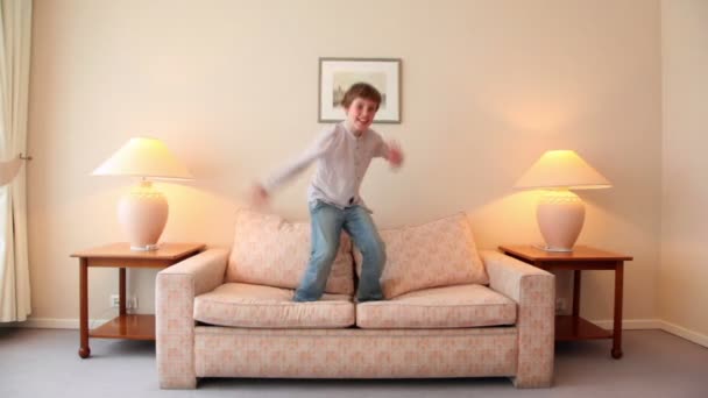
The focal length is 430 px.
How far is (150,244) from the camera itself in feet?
8.32

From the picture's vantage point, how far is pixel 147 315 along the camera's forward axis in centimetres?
279

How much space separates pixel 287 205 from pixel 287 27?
47.2 inches

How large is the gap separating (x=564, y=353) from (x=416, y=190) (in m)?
1.34

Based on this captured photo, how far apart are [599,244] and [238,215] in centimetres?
247

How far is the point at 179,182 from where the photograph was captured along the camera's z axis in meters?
2.89

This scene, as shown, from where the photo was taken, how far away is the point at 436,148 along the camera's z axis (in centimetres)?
291

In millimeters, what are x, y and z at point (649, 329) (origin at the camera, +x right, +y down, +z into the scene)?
(2042, 906, 2953)

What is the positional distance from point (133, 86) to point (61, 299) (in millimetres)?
1513

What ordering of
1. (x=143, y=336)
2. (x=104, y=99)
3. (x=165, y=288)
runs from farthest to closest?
1. (x=104, y=99)
2. (x=143, y=336)
3. (x=165, y=288)

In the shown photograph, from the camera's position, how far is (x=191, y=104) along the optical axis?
287 centimetres

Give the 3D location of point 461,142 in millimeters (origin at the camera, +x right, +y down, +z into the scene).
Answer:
(737, -386, 2920)

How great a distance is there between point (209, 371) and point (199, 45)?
2060mm

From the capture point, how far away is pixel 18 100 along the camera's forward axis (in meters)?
2.71

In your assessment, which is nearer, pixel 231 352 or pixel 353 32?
pixel 231 352

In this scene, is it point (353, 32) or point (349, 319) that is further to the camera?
point (353, 32)

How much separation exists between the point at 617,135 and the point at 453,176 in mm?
1185

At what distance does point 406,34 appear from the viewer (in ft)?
9.49

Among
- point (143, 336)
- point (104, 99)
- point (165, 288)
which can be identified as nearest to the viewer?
point (165, 288)

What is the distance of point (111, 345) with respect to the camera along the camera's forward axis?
2578 millimetres

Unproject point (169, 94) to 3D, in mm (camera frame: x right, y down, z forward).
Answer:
(-1240, -700, 2867)

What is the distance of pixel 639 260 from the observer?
9.79 ft
